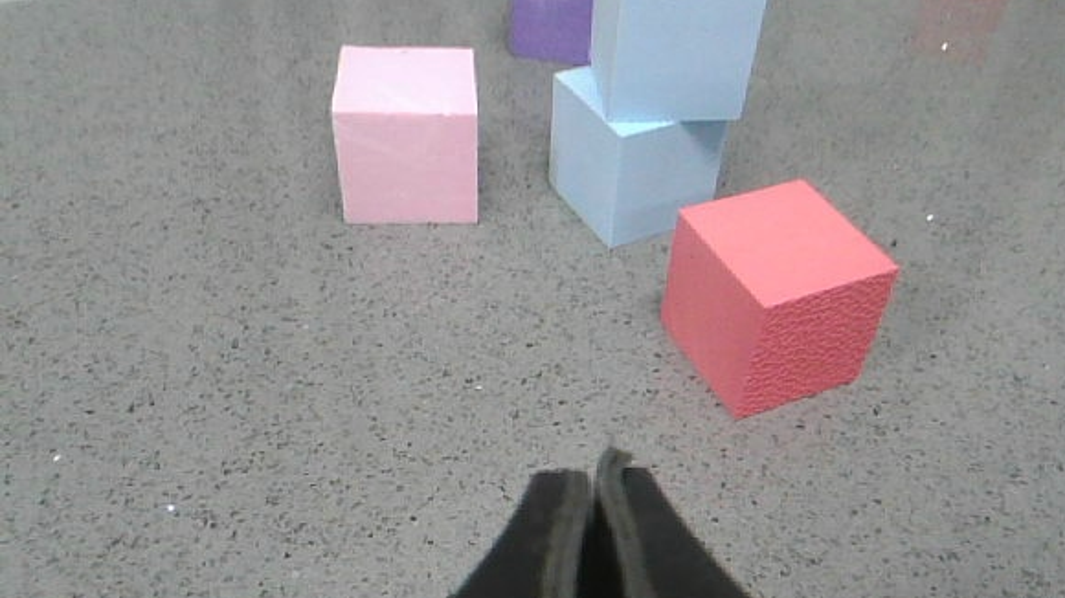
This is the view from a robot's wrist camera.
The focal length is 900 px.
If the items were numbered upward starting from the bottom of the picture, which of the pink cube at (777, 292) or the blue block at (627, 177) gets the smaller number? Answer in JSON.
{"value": "the pink cube"}
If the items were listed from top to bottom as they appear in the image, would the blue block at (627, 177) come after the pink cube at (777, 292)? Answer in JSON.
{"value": "no"}
